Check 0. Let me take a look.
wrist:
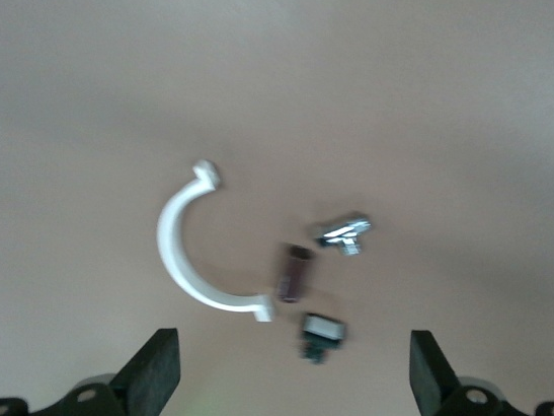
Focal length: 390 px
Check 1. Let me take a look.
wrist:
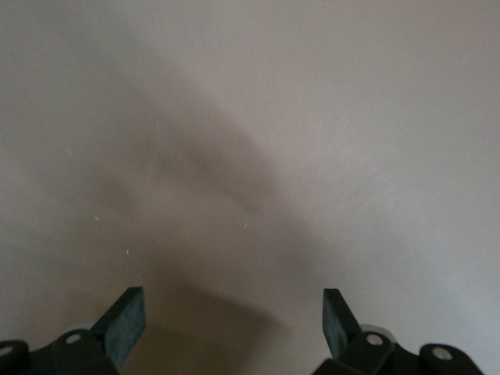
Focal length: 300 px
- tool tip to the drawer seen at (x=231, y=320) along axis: 0.095 meters.
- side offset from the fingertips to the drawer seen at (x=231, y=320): Left: 0.008 meters.
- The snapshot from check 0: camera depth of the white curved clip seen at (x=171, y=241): 0.455 meters.
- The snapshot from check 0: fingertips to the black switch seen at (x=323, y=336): 0.304 meters.
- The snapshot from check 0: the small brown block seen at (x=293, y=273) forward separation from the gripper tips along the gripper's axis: 0.271 meters.
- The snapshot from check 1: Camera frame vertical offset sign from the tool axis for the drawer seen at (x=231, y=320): Down.
